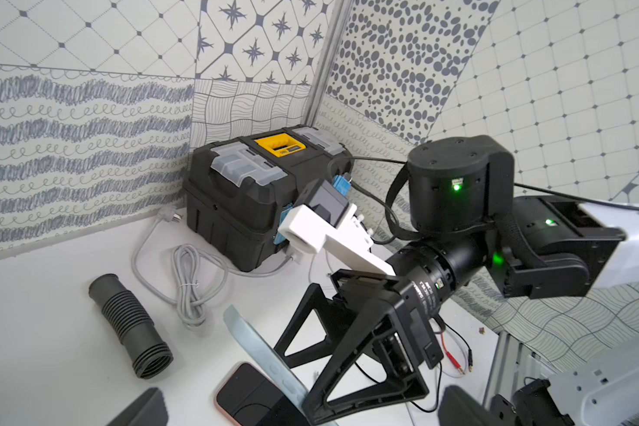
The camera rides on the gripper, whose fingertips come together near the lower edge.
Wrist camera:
State the distance between the gripper fingertips and the phone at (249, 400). Answer in centimeters. A rough figure will do.
36 cm.

